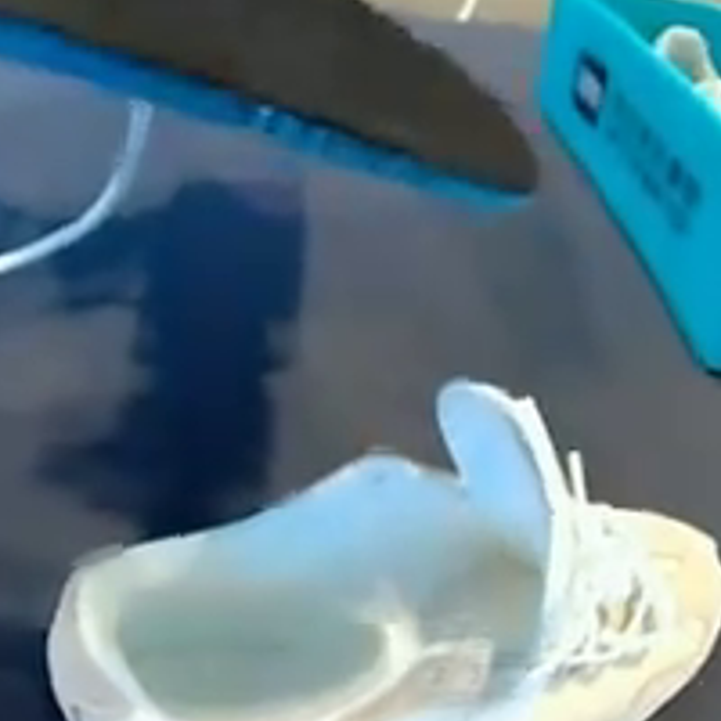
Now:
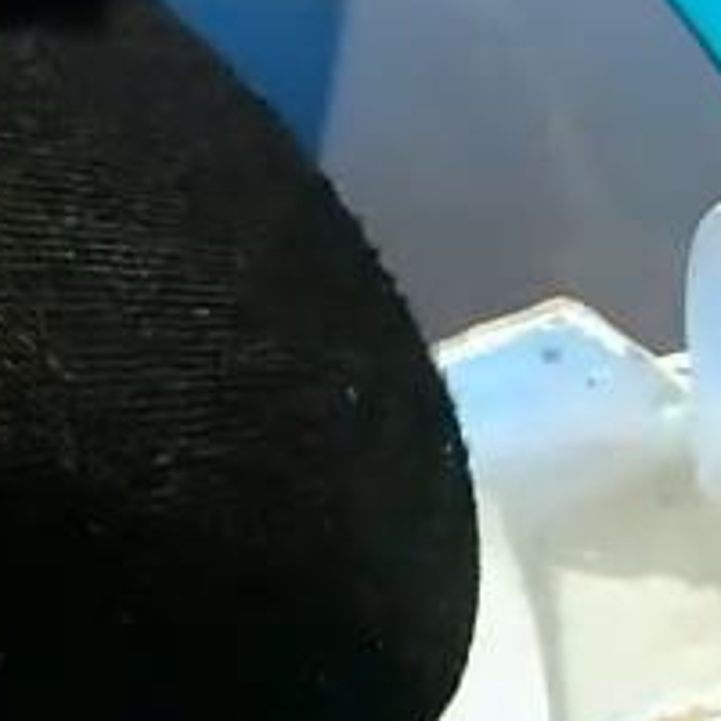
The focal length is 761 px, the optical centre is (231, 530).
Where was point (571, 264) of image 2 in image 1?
hidden
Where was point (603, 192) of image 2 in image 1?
[499, 349]
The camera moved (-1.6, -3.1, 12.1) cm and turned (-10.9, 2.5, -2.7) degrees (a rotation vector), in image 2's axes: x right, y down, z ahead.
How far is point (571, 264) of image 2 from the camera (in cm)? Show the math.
Match in image 1: hidden, so can't triangulate
Depth by eye ≈ 27.0 cm
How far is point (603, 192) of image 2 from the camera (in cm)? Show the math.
Match in image 1: (499, 349)
Lens distortion: too large to triangulate
Depth by eye ≈ 28.6 cm
